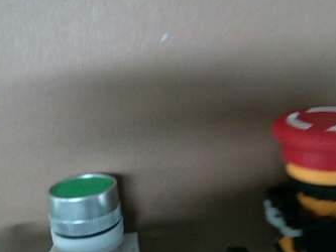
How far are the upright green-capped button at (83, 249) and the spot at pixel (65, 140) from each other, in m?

0.044 m.

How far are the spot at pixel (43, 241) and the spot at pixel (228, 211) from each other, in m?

0.081 m.

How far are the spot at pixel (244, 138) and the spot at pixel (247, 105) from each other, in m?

0.014 m.

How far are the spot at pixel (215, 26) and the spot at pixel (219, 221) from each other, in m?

0.082 m.

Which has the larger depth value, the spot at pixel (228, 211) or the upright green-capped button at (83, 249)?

The spot at pixel (228, 211).

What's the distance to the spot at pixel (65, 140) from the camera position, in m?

0.160 m.

